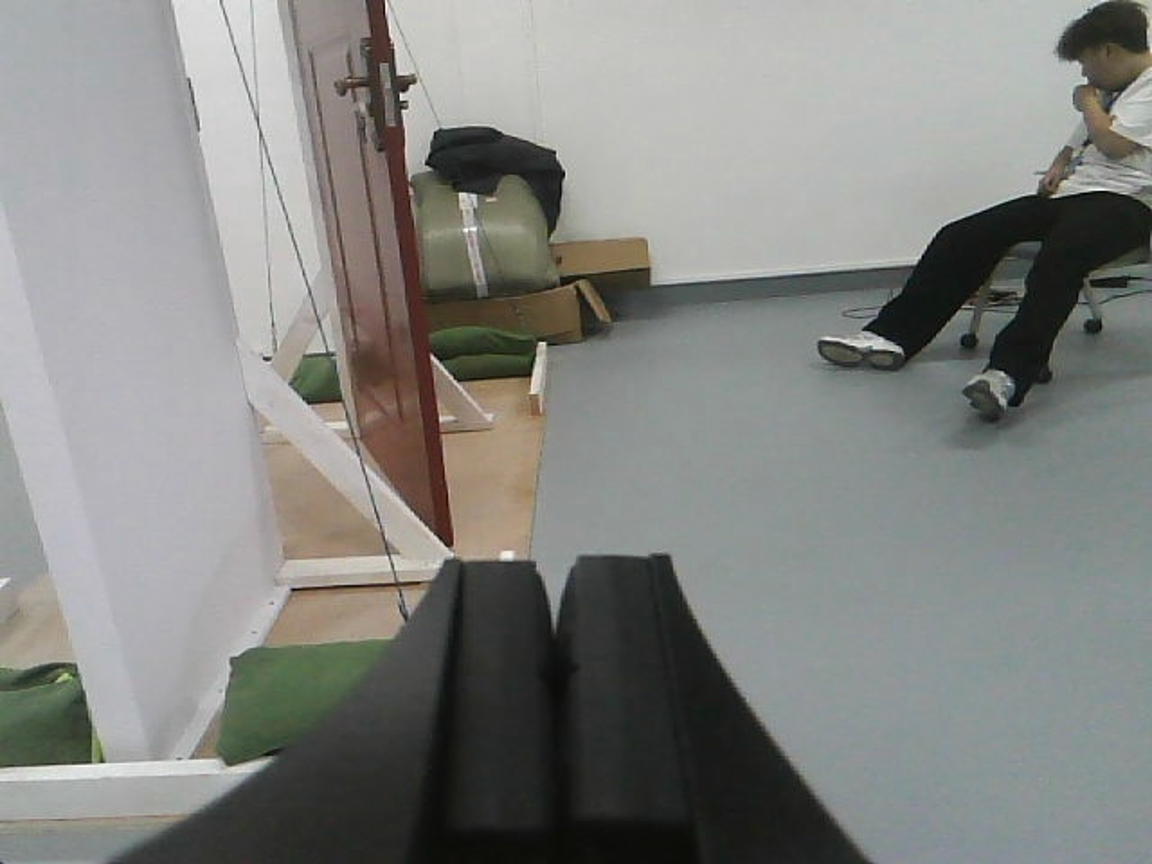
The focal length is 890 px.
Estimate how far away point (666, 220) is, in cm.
414.1
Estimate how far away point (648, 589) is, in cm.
10.3
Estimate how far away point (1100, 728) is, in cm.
136.9
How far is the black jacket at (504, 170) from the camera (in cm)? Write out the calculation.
Real size ≈ 59.5 cm
Edges: (433, 138), (560, 195)
Size in the image = √((560 - 433)² + (195 - 138)²) = 139 px
Distance from the camera = focal length · real size / size in the image = 890 · 59.5 / 139 = 381.0 cm
